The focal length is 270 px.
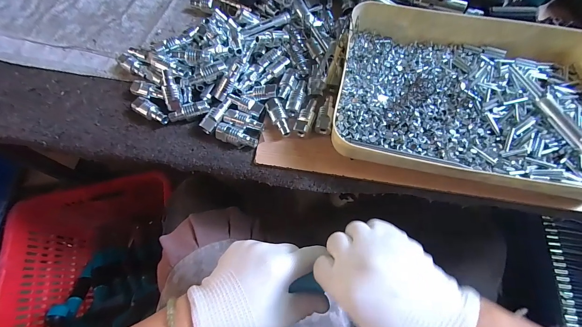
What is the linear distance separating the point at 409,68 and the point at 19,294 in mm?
890

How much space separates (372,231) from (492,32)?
1.124ft

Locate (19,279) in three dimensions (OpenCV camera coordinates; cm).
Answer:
(-59.9, 25.5, 59.3)

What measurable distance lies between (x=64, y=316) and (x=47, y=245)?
0.207 m

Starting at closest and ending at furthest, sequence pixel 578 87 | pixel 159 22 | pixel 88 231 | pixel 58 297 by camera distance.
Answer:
pixel 578 87
pixel 159 22
pixel 58 297
pixel 88 231

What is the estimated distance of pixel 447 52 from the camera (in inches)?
15.08

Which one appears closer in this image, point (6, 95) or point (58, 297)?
point (6, 95)

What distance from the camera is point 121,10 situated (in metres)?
0.442

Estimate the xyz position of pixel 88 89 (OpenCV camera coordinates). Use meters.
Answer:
(-0.288, -0.105, 0.382)

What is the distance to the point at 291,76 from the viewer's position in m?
0.362

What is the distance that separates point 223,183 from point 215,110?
21.6 cm

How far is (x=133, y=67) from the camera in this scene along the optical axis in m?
0.376

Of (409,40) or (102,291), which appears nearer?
(409,40)

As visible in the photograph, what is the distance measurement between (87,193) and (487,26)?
956 millimetres

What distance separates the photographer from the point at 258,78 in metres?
0.365

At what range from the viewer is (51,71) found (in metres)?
0.392

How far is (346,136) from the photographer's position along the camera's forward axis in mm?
301

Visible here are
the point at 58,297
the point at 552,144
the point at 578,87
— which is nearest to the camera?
the point at 552,144

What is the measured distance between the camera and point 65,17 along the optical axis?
1.438 feet

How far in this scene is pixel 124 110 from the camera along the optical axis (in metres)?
0.366

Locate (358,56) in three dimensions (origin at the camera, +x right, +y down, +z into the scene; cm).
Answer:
(9.3, -14.7, 37.0)

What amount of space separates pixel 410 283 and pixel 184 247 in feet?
1.188

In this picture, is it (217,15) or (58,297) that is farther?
(58,297)
